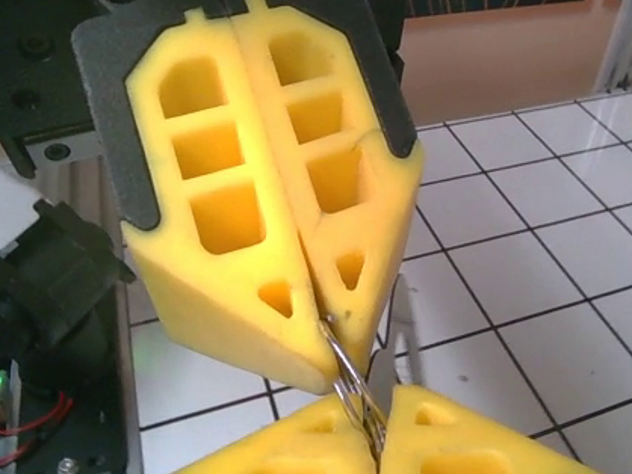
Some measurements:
How far into the scene is point column 102, row 414, counting from the camera?
Roughly 459 mm.

depth from camera for point column 218, row 417
Roughly 466 mm.

How much farther from the camera is point column 566, row 228 than point column 396, row 124?
Roughly 506 mm.

What is the true 3D distance from point column 92, row 378 to point column 271, row 438?
Roughly 432 mm.

Find the depth of point column 277, row 20.
Roughly 104 mm.

What is the depth value of point column 271, row 438?
Roughly 77 mm.

How far do you reckon point column 566, row 228 is from point column 277, row 20?
Roughly 571 mm.

